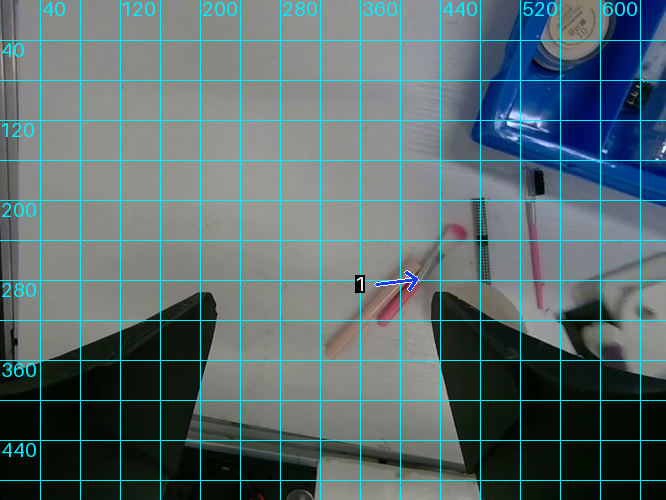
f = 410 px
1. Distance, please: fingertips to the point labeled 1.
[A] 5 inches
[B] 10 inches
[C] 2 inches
B
